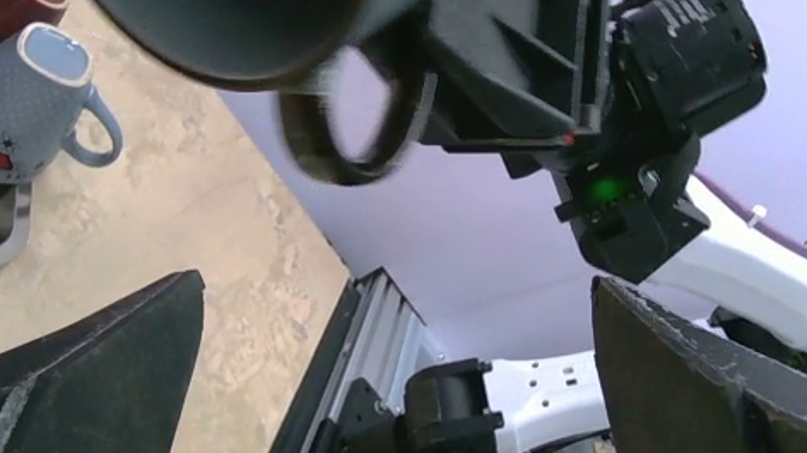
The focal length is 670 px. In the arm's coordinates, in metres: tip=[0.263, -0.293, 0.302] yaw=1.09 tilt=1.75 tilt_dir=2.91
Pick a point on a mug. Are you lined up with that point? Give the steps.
Mug: at (7, 118)
Going straight down, the gripper lands: below the image
Gap right in the image ~ -0.085 m
Gap up in the image ~ 0.235 m
Image right, in the arm's axes = (cos(yaw), sin(yaw)) = (cos(1.09), sin(1.09)) = (0.462, 0.887)
Image up, in the arm's axes = (-sin(yaw), cos(yaw)) = (-0.887, 0.462)
Move = gap right * image right + gap up * image up = -0.085 * (0.462, 0.887) + 0.235 * (-0.887, 0.462) = (-0.248, 0.033) m
Goal = tip + move = (0.263, -0.293) + (-0.248, 0.033) = (0.015, -0.260) m
Distance to move = sqrt((-0.248)**2 + 0.033**2) = 0.250 m
Lined up (within 0.02 m)? 0.250 >= 0.02, so no
